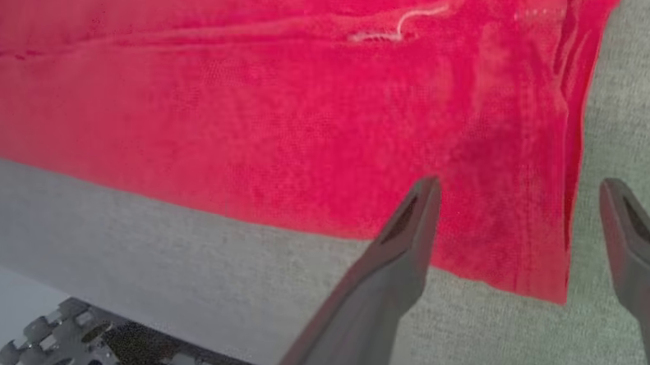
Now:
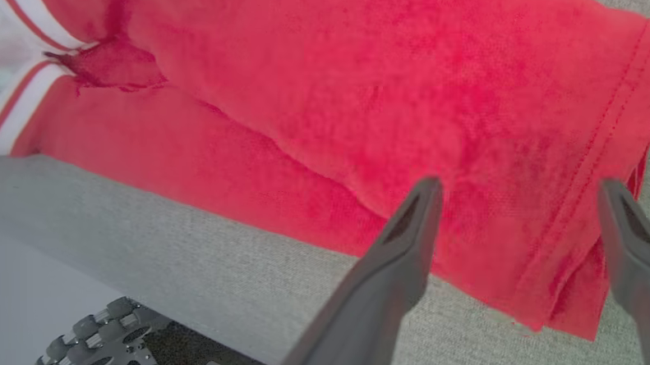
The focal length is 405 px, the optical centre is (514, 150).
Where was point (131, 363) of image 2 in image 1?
[92, 363]
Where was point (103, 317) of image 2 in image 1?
[57, 318]
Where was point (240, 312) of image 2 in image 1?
[180, 300]
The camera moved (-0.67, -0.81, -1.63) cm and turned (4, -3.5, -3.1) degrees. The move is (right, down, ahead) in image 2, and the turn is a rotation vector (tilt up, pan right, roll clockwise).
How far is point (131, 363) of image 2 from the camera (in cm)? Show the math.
Same point in image 1: (92, 363)
Lens distortion: too large to triangulate
Depth ≈ 42.5 cm
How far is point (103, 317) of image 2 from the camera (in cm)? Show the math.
Same point in image 1: (57, 318)
Lens distortion: too large to triangulate
Depth ≈ 42.9 cm
